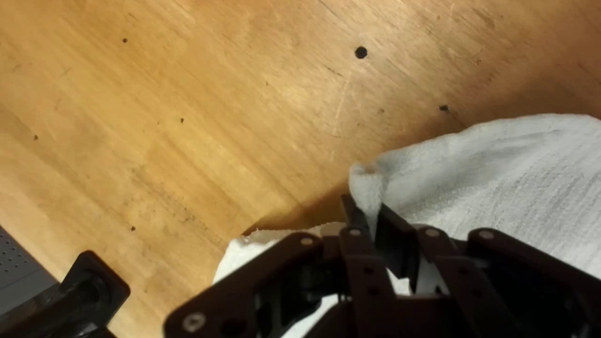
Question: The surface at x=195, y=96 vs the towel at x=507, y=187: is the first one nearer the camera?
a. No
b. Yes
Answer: a.

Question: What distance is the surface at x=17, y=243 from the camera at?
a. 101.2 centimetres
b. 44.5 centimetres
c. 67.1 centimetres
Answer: b.

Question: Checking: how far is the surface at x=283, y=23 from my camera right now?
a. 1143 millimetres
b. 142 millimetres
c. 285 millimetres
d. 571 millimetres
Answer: c.

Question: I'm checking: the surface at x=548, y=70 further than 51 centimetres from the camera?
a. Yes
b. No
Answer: b.

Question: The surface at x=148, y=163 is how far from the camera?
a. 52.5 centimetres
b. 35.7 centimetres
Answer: b.

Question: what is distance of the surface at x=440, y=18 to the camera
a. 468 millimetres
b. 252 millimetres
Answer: b.

